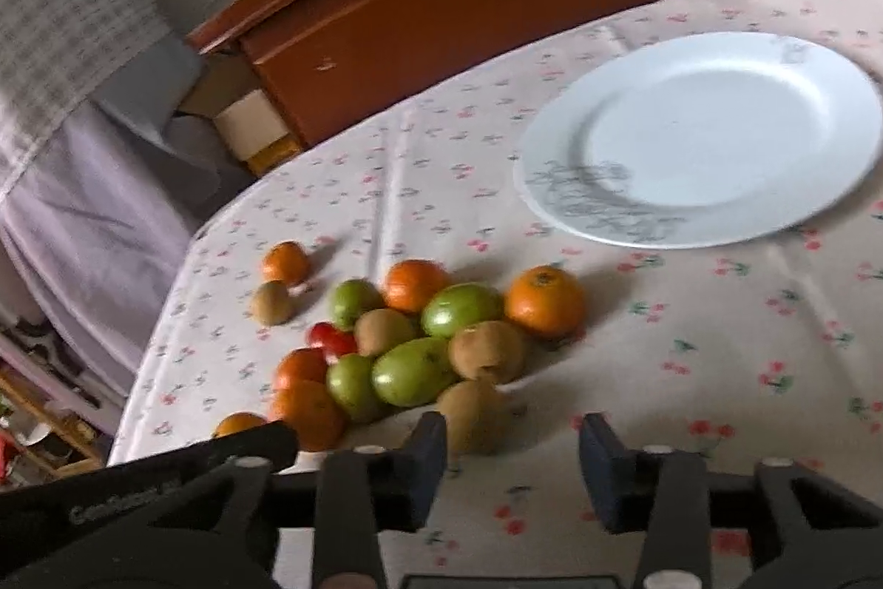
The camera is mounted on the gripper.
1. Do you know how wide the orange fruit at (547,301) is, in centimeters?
3.3
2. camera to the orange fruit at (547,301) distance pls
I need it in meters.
0.218
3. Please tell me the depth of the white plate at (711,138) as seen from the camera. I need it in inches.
10.7
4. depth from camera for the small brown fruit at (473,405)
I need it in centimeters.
19.6
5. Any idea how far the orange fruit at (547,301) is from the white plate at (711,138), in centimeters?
13.8
